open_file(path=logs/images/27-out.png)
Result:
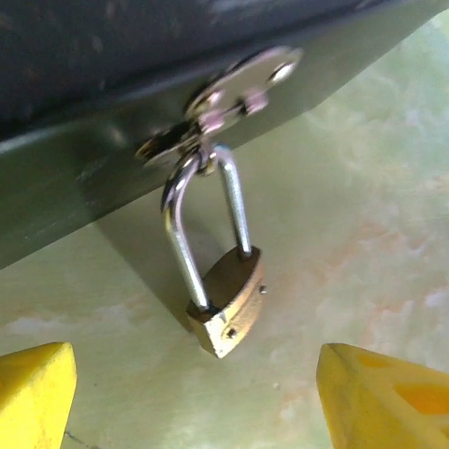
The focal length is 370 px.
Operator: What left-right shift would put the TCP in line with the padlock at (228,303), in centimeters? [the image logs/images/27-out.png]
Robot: About 0.9 cm right.
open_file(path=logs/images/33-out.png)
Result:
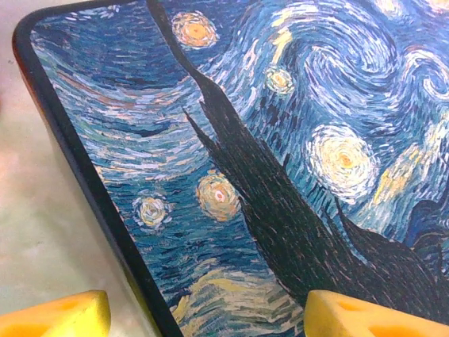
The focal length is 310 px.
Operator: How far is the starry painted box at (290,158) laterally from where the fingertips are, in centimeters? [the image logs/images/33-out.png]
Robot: Roughly 3.0 cm right.
